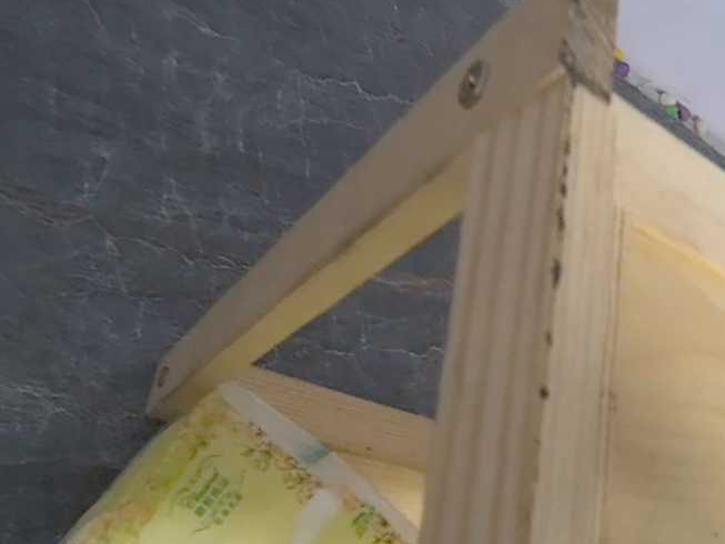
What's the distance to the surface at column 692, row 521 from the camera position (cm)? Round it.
Close to 10 cm.

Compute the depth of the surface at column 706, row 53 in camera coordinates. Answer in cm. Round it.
About 46 cm.

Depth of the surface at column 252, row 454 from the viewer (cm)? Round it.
Maybe 24 cm.

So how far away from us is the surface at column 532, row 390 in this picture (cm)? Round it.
About 8 cm.

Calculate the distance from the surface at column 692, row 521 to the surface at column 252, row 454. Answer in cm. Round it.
Roughly 16 cm in a straight line.

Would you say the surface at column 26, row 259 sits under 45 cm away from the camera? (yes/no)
yes

